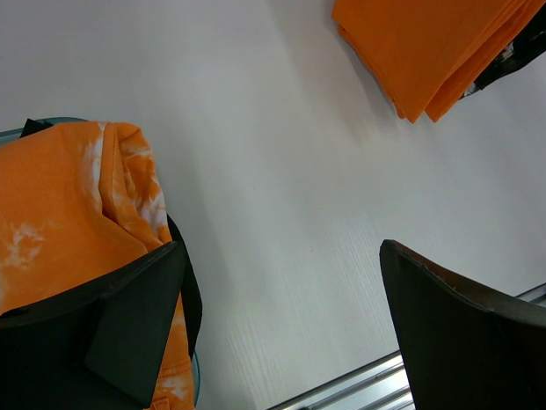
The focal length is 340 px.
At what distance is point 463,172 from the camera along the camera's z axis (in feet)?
1.764

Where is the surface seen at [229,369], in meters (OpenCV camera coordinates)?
(-0.054, 0.205, 0.428)

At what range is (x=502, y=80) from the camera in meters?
0.587

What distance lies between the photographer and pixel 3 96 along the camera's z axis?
0.451 metres

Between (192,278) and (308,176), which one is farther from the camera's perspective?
(308,176)

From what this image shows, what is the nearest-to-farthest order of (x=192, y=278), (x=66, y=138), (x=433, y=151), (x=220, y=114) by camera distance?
(x=66, y=138) < (x=192, y=278) < (x=220, y=114) < (x=433, y=151)

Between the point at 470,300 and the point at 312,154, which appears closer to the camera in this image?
the point at 470,300

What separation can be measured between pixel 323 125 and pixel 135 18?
12.52 inches

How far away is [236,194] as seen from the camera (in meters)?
0.474

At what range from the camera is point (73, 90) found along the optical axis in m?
0.467

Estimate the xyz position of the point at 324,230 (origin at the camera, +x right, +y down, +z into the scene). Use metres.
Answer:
(0.073, 0.036, 0.483)

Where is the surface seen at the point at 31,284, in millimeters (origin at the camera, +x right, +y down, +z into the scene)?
(-208, 68, 295)

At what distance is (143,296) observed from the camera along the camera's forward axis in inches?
4.25

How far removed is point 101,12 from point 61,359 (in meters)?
0.566

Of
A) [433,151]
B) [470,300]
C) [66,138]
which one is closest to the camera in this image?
[470,300]

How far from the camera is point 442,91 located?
42.6 cm

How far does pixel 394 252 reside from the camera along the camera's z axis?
12.9 centimetres

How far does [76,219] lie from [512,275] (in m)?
0.589

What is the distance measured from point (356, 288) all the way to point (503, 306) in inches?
16.23

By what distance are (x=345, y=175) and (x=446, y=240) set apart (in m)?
0.182

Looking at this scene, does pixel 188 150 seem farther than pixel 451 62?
Yes

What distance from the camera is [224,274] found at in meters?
0.450

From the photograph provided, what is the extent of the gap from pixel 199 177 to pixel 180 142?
5.5 cm
